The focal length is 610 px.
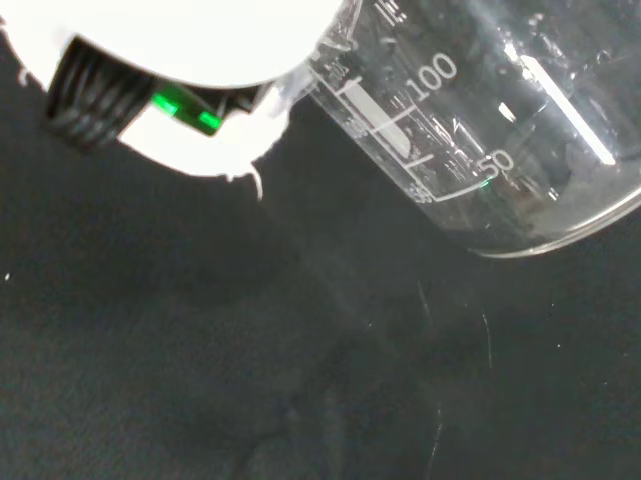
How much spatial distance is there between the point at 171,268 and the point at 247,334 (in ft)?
0.143

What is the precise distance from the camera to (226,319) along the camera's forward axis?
262mm

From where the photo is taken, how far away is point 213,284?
0.851ft

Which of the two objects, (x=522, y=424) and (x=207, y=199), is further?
(x=522, y=424)

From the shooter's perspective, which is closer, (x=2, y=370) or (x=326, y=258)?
(x=2, y=370)

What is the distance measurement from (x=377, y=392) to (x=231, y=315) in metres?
0.080

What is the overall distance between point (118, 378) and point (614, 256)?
25.8 cm

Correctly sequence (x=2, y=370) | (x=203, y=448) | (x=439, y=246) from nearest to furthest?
(x=2, y=370) < (x=203, y=448) < (x=439, y=246)

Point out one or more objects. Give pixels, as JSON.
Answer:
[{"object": "held beaker", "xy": [481, 120]}]

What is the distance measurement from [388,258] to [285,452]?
0.099m

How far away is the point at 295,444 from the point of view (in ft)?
0.901

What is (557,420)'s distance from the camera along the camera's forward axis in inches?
12.78

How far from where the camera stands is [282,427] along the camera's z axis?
0.272m

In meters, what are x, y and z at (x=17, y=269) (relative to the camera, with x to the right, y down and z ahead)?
(-0.116, 0.011, 0.234)

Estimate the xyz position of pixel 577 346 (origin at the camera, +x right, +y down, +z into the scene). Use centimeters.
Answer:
(13.5, 5.6, 32.7)

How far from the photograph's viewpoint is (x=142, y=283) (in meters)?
0.249

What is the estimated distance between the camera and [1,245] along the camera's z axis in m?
0.231

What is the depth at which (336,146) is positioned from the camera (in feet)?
0.906
